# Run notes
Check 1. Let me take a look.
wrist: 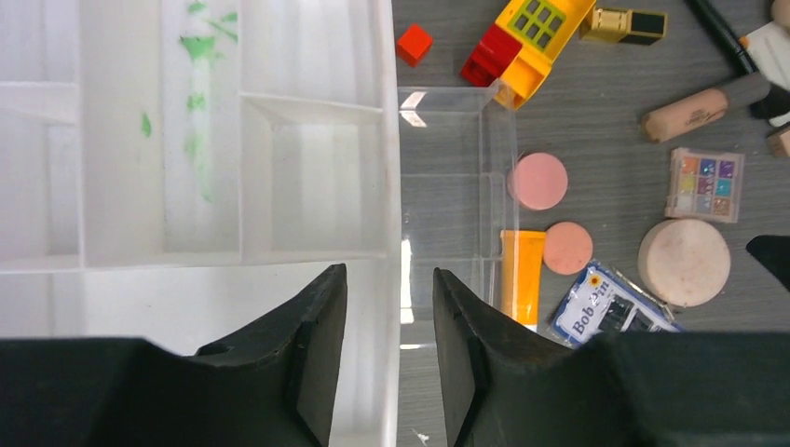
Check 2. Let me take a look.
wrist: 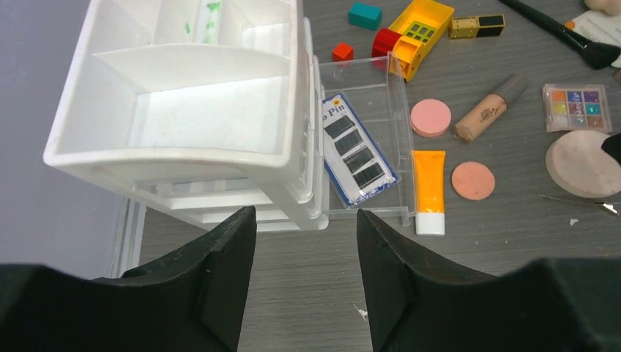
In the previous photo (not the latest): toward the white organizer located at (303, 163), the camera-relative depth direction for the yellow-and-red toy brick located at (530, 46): closer
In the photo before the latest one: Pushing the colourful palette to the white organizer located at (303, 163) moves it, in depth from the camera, closer
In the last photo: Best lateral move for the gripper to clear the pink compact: left.
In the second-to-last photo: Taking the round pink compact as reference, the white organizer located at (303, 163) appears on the left side in the photo.
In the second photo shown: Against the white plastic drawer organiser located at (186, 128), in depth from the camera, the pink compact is farther.
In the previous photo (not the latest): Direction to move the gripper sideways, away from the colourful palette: left.
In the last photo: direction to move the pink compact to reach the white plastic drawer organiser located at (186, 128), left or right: left
